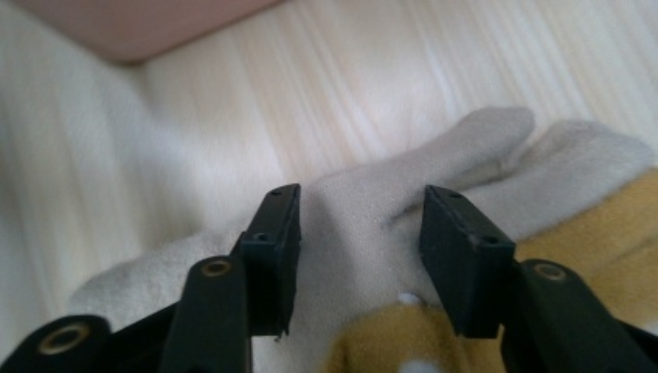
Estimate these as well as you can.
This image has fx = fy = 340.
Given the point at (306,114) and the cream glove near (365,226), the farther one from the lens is the point at (306,114).
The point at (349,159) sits fourteen centimetres from the camera.
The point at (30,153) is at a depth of fourteen centimetres.
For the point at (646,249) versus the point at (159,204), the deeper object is the point at (159,204).
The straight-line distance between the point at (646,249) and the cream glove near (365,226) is eight centimetres.
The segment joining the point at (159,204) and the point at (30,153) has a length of six centimetres.
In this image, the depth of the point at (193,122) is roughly fourteen centimetres.
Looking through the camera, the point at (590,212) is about ten centimetres away.
